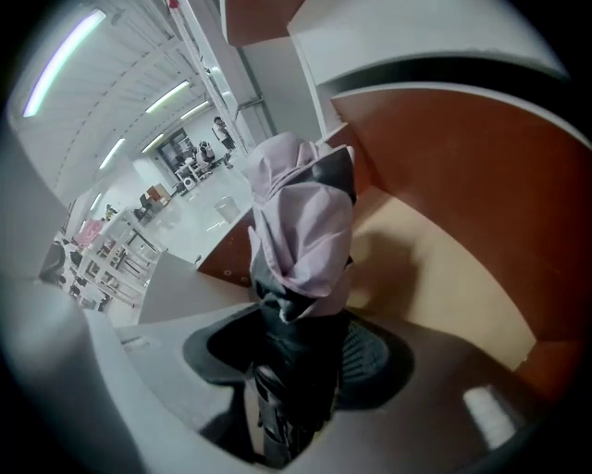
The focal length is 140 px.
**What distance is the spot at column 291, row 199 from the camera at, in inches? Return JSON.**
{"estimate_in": 2.6}

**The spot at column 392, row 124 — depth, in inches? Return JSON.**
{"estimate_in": 3.1}

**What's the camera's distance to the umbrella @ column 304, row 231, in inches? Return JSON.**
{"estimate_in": 2.5}

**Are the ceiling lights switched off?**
No, the ceiling lights are on.

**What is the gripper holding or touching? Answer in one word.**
Umbrella

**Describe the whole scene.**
A fisheye view shows a bundle of pale purple and dark fabric in front of a dark gripper, beside reddish-brown panels and a light wood surface. In the background is a large white room with long ceiling lights, a white table on the left, and people in the distance.

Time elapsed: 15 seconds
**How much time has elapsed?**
15 seconds have elapsed.

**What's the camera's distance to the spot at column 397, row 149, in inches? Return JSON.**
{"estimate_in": 3.8}

